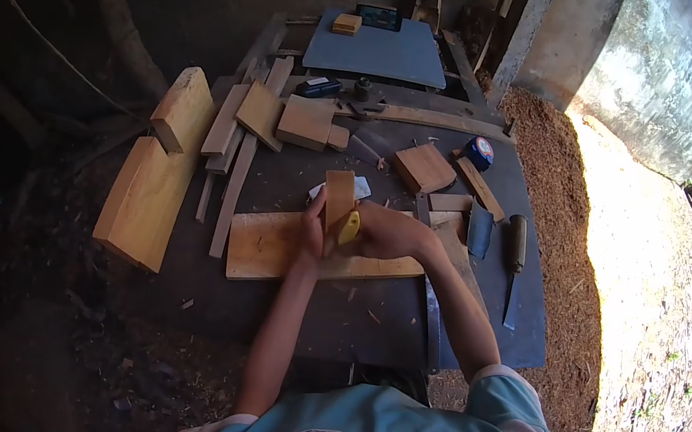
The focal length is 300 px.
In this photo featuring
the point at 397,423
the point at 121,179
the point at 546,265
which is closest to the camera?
the point at 397,423

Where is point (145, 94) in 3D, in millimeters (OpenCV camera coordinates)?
(-940, -624, 1090)

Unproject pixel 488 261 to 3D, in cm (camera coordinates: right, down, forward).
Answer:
(26.9, 7.9, 50.3)

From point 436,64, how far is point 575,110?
5.211ft

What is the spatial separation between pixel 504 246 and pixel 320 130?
426mm

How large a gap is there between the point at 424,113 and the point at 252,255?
0.502m

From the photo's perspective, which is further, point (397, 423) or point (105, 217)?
point (105, 217)

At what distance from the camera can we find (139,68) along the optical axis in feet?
3.197

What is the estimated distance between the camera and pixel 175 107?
1.390 feet

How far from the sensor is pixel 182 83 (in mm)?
447

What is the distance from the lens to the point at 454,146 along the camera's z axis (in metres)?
0.621

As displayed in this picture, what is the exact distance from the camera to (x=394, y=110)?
2.125ft

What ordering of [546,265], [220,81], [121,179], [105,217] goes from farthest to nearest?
[546,265] → [220,81] → [121,179] → [105,217]

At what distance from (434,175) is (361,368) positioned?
367mm

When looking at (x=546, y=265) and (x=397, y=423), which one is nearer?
(x=397, y=423)

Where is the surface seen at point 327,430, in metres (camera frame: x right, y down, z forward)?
(-0.013, 0.196, 0.217)

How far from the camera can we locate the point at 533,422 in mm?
181

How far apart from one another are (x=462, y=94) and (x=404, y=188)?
456 millimetres

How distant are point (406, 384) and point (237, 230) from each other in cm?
37.9

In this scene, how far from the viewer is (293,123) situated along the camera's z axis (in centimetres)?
55.6

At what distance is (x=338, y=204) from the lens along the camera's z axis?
0.428 metres

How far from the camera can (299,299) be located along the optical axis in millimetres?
394

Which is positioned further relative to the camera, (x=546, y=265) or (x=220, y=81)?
(x=546, y=265)
